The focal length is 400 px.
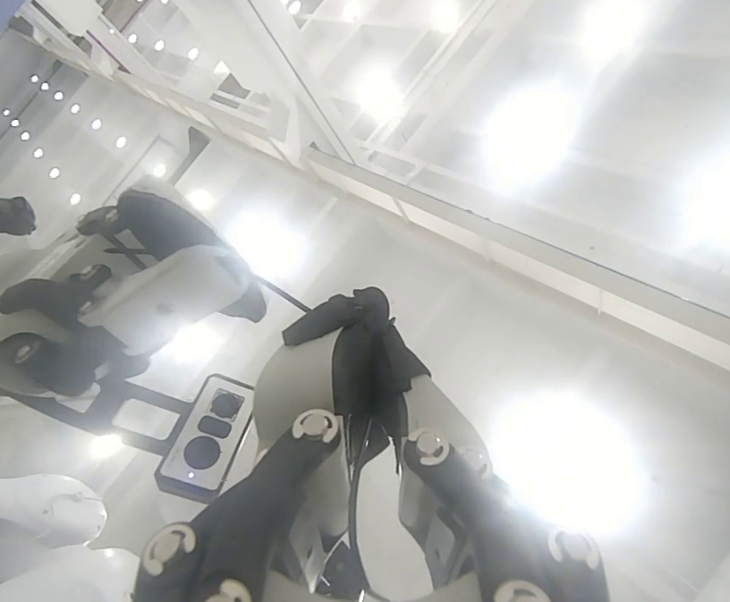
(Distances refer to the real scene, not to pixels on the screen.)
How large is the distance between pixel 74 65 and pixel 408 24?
17.836 ft

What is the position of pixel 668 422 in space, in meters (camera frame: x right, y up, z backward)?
(3.190, -1.299, -3.935)

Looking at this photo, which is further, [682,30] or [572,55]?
[572,55]

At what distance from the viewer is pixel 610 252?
13.633ft

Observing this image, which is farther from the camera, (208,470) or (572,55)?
(572,55)

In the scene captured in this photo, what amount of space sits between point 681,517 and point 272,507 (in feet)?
17.39

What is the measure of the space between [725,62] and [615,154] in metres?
1.13

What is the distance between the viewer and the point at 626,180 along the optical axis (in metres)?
4.20

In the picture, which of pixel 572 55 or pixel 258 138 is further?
pixel 258 138

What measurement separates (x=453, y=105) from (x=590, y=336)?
339.8 cm

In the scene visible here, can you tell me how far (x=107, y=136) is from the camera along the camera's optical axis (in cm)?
719.9

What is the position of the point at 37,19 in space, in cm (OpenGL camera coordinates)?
(-461.5, 389.7, -632.9)

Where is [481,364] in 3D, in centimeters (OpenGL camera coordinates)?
(145.9, -82.5, -482.6)

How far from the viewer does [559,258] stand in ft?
13.87

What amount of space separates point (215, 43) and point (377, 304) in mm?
7400

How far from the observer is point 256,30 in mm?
5946

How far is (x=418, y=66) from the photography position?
19.722ft

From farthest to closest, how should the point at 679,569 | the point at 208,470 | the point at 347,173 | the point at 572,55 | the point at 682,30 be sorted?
the point at 347,173
the point at 572,55
the point at 682,30
the point at 679,569
the point at 208,470

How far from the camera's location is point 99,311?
0.463 ft

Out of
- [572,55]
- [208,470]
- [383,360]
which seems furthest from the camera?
[572,55]

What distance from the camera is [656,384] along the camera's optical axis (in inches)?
159.80

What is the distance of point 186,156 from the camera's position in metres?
7.32

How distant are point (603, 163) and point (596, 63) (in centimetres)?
116.6
